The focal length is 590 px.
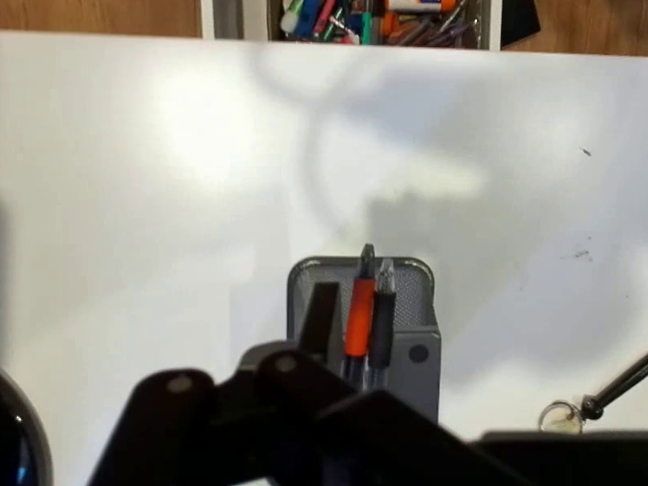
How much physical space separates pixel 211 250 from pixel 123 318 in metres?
0.072

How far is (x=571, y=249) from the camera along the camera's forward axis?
0.398m

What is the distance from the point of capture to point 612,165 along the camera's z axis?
1.269 ft

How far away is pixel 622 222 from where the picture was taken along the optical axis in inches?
15.53

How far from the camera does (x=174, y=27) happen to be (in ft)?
3.484

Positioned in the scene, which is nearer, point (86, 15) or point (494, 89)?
point (494, 89)

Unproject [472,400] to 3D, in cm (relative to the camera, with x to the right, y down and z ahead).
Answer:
(10.8, 11.4, 42.0)

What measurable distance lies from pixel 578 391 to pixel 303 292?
21.6 cm

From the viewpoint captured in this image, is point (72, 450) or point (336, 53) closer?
point (336, 53)

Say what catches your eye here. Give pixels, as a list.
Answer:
- orange grip (360, 319)

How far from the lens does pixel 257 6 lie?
26.97 inches

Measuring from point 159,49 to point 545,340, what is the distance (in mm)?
320

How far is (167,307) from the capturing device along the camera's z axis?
1.315 ft

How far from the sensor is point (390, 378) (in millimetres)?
297

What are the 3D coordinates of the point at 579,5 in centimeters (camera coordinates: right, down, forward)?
(48.3, -45.1, 107.3)

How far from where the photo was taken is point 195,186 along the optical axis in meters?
0.385

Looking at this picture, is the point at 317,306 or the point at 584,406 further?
the point at 584,406

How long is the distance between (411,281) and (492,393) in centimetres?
10.7
